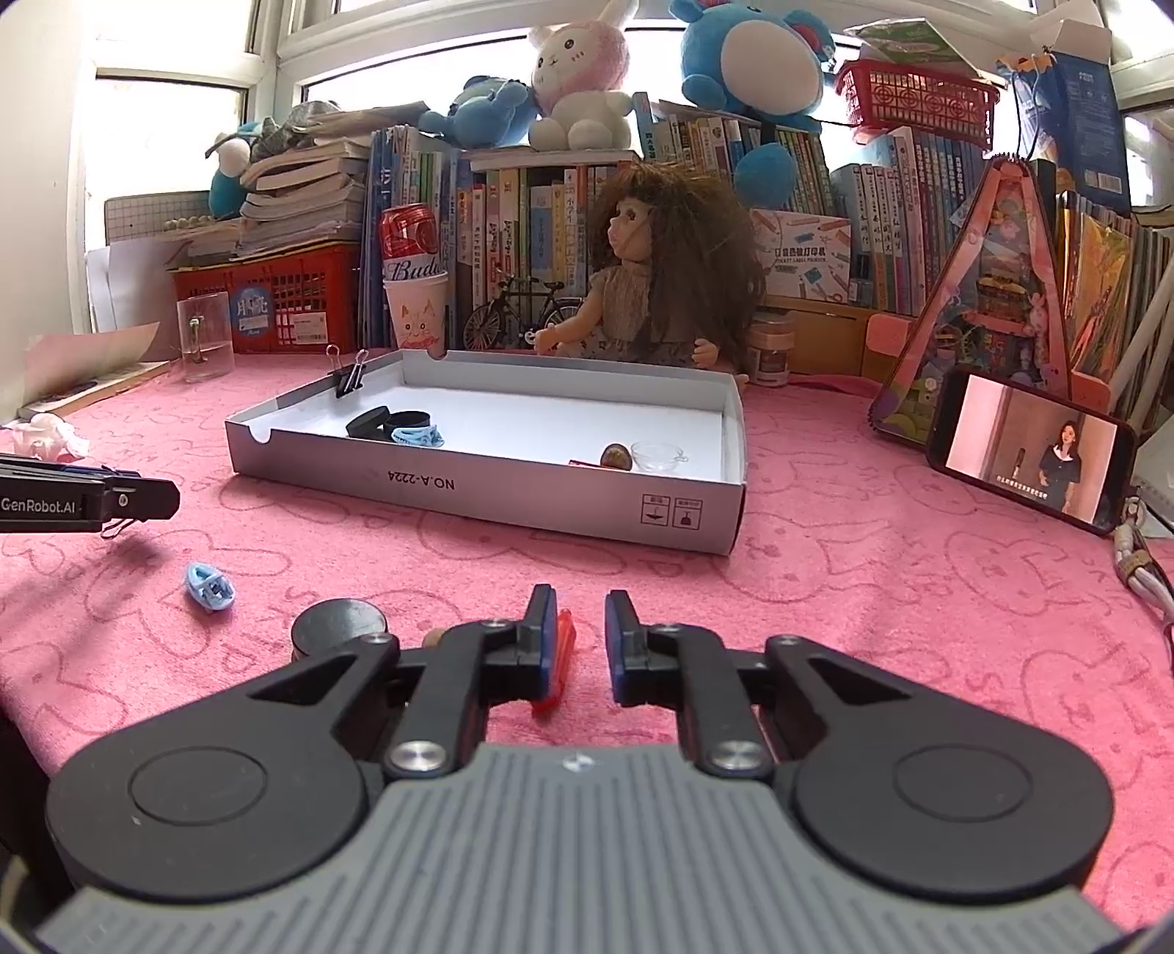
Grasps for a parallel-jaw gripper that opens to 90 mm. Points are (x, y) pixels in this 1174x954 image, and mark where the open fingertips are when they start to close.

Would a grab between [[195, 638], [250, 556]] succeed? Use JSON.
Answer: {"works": true}

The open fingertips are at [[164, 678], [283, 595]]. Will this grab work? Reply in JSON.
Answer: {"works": false, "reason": "misses"}

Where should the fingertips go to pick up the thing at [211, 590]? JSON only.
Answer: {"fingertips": [[157, 630], [264, 559]]}

